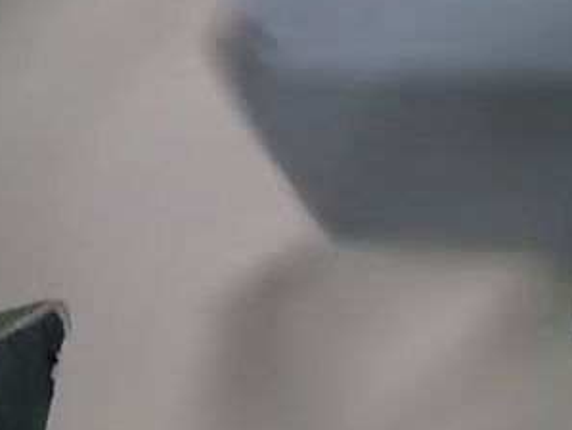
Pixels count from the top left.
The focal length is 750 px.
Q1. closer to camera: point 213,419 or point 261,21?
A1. point 261,21

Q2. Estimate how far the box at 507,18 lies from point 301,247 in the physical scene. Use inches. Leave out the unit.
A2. 3

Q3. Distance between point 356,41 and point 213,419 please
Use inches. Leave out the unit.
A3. 3

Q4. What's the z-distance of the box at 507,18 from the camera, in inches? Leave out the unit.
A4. 4

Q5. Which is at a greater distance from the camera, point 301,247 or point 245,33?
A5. point 301,247

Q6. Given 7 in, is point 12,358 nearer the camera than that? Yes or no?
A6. yes

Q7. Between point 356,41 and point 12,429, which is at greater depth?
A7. point 356,41

